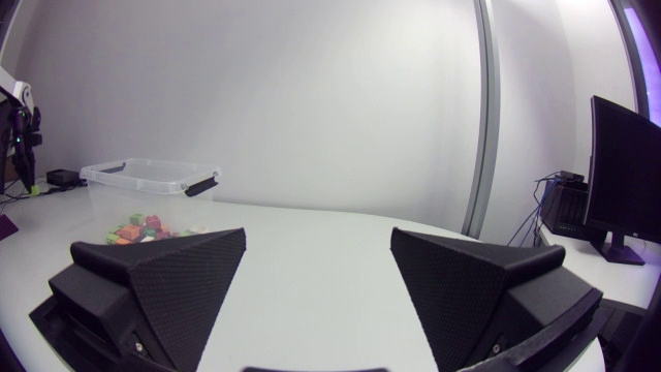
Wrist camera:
**The spot at pixel <379, 275> is how far from the camera?**
That's 423 mm.

**Tell me the distance from the viewpoint to the spot at pixel <170, 168>.**
Depth: 452 mm.

**Which has the larger depth value, the spot at pixel <363, 336> or the spot at pixel <390, 146>?**
The spot at pixel <390, 146> is further away.

**Distance from the spot at pixel <390, 146> to the spot at pixel <474, 178>?**
Just about 317 mm.

**In this photo, does the spot at pixel <270, 109> lie less than 1000 mm from the point the shot was taken from? (yes/no)**
yes

